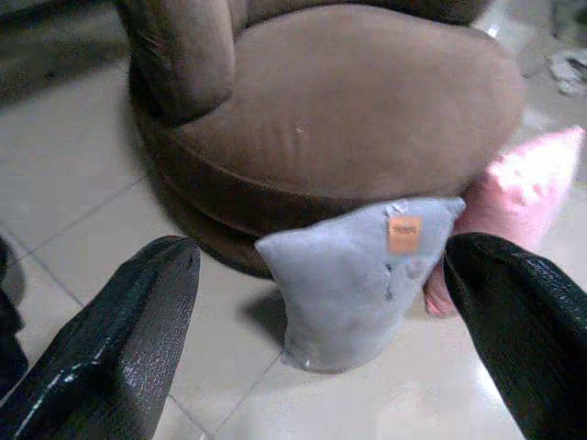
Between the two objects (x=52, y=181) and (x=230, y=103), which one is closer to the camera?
(x=230, y=103)

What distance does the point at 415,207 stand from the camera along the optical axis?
50.4cm

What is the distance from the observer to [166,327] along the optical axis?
7.9 centimetres

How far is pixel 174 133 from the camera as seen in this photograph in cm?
60.7

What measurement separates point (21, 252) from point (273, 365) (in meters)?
0.613

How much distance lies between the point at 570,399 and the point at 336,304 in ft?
1.523

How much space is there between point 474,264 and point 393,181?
49.3cm

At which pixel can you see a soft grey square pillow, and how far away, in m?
(359, 274), 0.494 m

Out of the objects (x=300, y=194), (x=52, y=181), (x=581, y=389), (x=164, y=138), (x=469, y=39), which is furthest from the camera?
(x=52, y=181)

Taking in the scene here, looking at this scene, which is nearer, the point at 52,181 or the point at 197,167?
the point at 197,167

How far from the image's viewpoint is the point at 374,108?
0.598 meters

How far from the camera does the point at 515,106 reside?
71.1 centimetres

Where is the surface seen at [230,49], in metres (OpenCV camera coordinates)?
(-0.096, -0.258, 0.575)

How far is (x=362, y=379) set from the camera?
0.735m

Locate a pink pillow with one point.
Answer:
(524, 203)

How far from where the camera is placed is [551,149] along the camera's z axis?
0.674m

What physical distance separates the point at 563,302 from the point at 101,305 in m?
0.082

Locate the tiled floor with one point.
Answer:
(82,165)

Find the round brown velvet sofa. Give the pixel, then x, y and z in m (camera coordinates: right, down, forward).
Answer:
(340, 110), at (0.077, -0.168, 0.592)

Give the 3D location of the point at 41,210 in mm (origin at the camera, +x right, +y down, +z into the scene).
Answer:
(-602, -13, 887)

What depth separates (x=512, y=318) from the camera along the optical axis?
76mm
